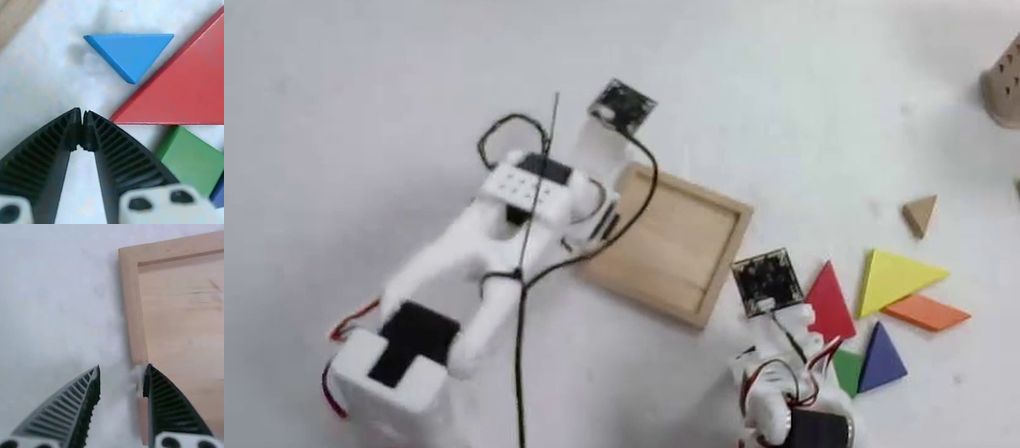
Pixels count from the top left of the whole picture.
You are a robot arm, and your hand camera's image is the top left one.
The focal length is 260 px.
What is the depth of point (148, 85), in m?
0.14
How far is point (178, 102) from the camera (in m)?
0.14
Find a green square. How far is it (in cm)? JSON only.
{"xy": [191, 160], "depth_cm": 13.8}
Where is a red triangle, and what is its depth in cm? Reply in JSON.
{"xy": [193, 82], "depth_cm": 13.9}
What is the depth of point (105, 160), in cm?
9.4
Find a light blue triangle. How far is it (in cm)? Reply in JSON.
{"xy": [130, 52], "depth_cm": 12.8}
